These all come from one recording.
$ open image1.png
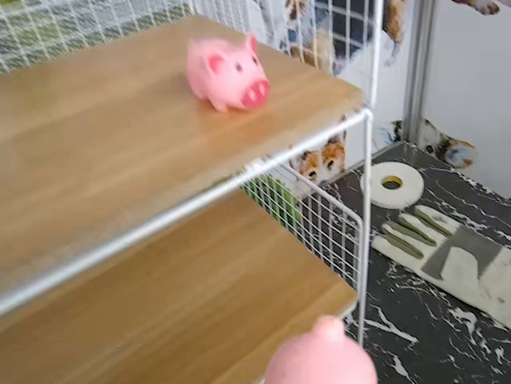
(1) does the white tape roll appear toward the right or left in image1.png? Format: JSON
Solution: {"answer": "right"}
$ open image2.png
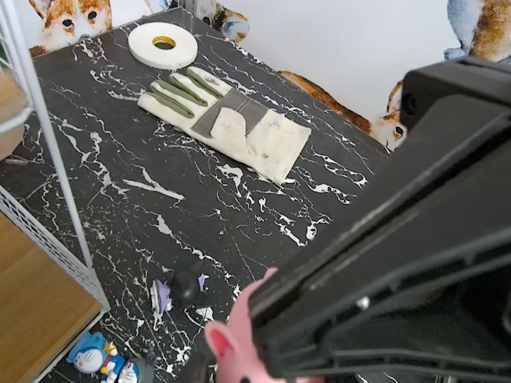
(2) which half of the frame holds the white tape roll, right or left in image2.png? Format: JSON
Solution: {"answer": "left"}
